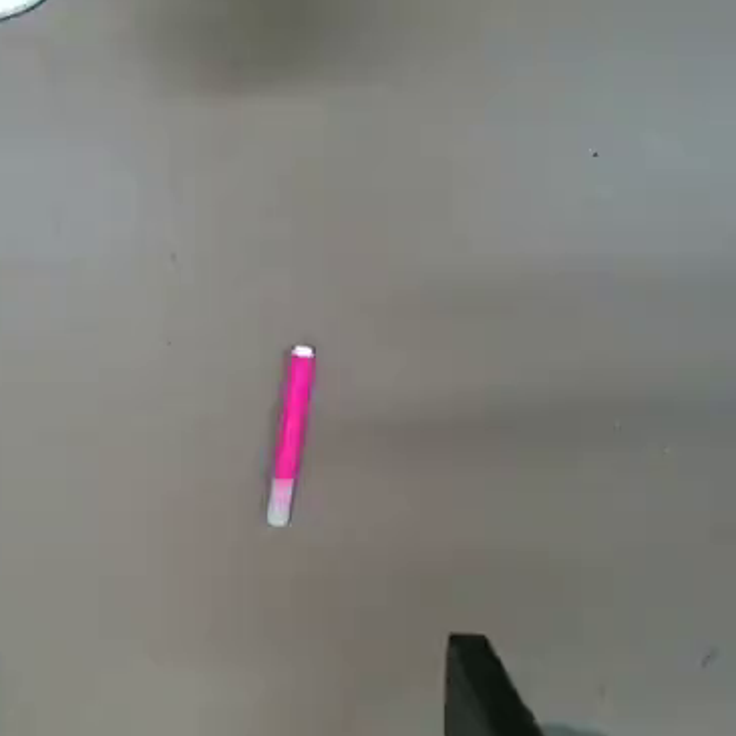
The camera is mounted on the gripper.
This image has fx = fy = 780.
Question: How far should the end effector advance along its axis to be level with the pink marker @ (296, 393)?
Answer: 400 mm

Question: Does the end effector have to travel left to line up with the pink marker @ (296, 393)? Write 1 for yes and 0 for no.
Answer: 0

